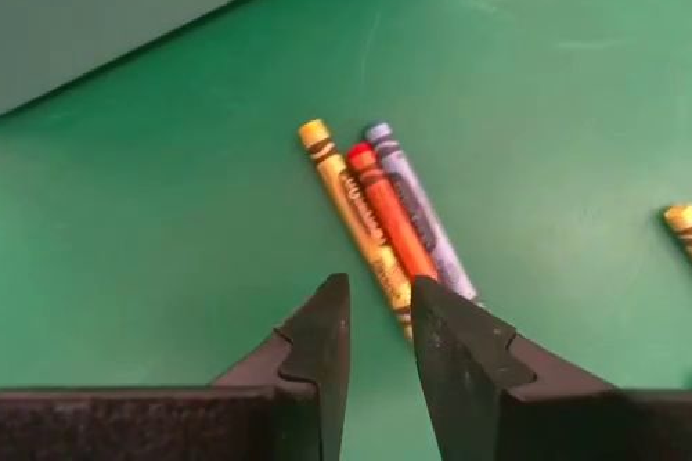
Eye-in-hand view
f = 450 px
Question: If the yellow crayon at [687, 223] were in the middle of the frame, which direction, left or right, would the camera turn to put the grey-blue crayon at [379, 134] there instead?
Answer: left

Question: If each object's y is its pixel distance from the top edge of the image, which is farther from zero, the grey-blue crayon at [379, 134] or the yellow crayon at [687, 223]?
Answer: the yellow crayon

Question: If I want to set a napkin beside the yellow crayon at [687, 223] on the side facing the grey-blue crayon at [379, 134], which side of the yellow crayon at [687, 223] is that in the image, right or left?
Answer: left

